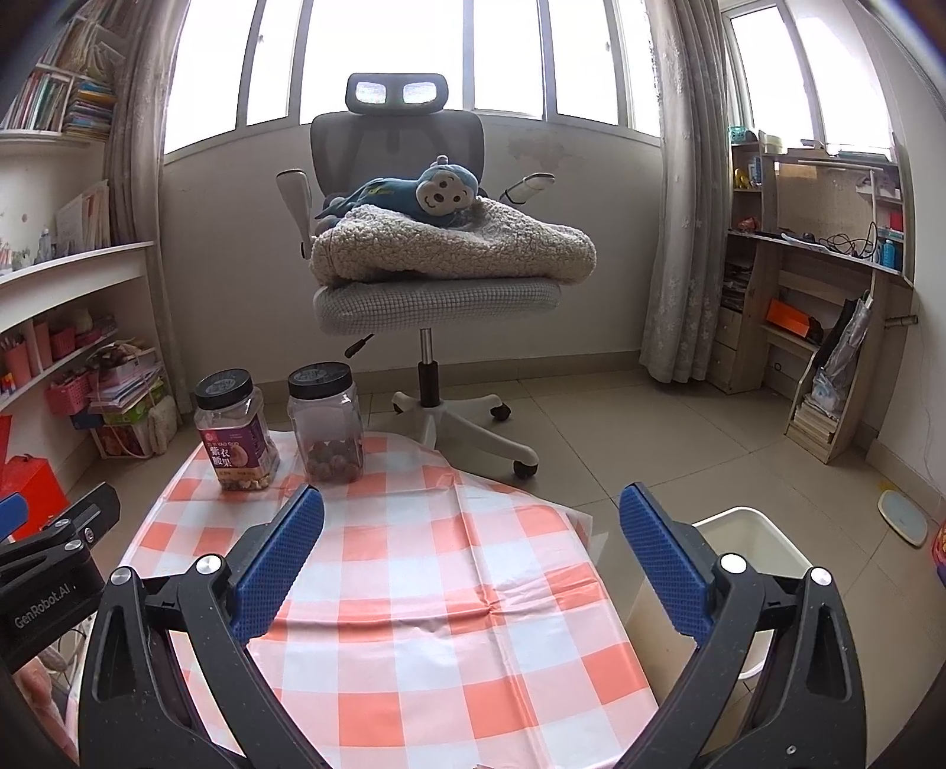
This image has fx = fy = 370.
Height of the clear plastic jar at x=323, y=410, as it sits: 157 mm
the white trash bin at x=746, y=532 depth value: 396 mm
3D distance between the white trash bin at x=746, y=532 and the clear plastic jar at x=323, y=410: 637 mm
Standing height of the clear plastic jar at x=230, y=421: 167 mm
